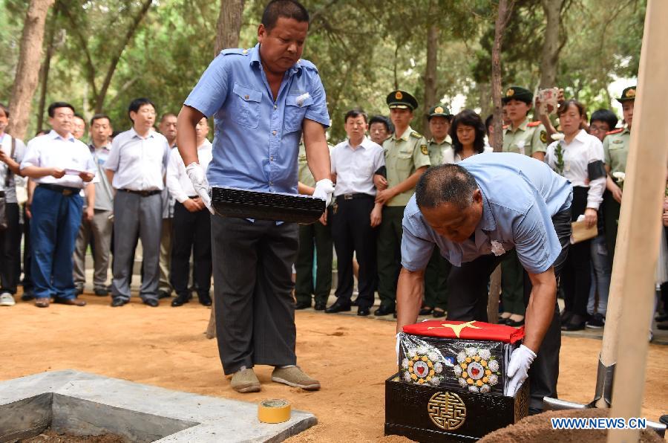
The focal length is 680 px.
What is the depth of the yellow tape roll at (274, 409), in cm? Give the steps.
Edge pixels: (257, 411), (291, 411)
Physical span ≈ 15.2 cm
Apparent span = 291 - 257 = 34 px
Depth = focal length · physical span / apparent span = 680 · 15.2 / 34 = 304.0 cm
